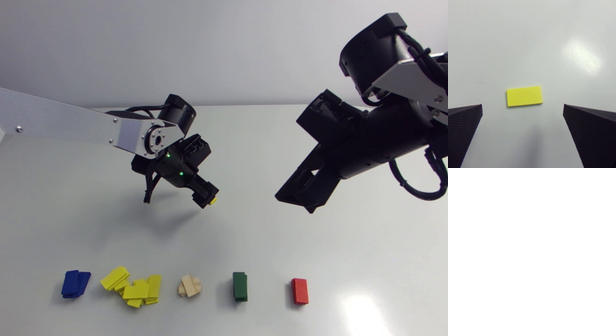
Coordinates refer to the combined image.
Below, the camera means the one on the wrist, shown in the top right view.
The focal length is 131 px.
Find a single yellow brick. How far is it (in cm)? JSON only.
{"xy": [524, 95], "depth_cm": 15.5}
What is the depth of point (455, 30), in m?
0.200
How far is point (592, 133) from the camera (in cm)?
6.3
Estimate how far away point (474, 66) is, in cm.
17.6
